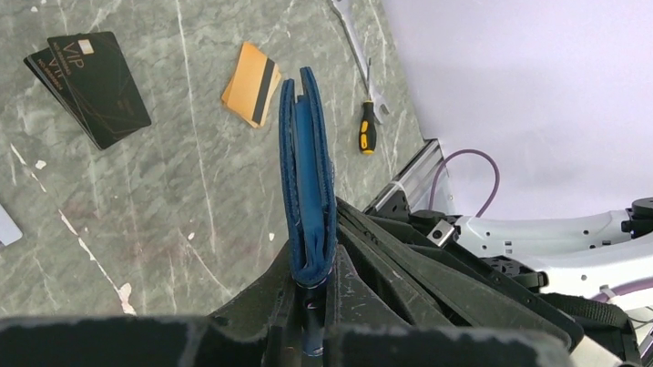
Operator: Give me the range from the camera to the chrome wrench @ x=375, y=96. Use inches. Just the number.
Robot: 25.9
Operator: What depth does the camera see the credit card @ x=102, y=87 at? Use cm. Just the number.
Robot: 33.6
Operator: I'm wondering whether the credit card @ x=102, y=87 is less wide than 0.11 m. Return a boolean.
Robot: True
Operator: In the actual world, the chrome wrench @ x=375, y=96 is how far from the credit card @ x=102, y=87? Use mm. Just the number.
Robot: 426
